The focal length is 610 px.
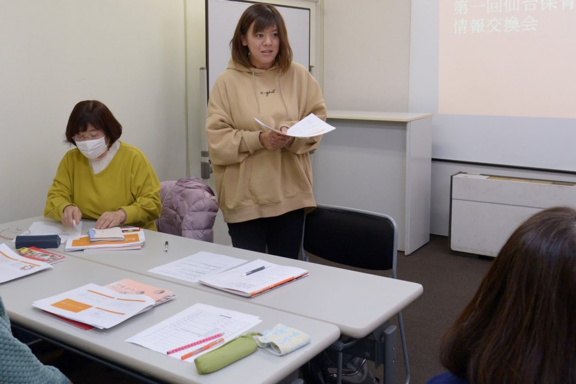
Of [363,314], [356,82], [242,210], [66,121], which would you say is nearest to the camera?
[363,314]

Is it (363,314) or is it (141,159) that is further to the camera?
(141,159)

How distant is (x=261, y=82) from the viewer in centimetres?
268

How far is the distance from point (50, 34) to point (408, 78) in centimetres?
294

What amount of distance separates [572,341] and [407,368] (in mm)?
1970

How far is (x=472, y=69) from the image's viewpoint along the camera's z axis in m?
4.74

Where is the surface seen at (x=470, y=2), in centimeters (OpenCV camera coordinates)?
(140, -146, 465)

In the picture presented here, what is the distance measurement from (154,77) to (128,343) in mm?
2639

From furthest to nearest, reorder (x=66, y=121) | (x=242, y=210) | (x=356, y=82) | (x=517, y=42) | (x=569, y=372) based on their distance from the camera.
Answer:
(x=356, y=82) > (x=517, y=42) > (x=66, y=121) > (x=242, y=210) > (x=569, y=372)

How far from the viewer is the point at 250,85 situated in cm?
267

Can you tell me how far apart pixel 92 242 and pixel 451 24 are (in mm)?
3492

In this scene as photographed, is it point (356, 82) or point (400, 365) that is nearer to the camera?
point (400, 365)

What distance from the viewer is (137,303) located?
176 centimetres

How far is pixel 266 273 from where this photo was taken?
204cm

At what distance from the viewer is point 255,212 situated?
2.59 meters

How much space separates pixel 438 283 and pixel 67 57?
2.72m

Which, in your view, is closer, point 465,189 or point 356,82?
point 465,189

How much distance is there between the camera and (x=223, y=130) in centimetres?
260

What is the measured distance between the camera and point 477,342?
0.94 metres

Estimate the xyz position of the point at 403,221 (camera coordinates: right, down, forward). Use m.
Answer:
(0.88, 0.22, 4.69)

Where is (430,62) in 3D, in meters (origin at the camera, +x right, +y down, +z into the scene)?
(1.16, -1.05, 4.92)

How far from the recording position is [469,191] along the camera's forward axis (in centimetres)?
452

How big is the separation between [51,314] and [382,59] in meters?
4.03
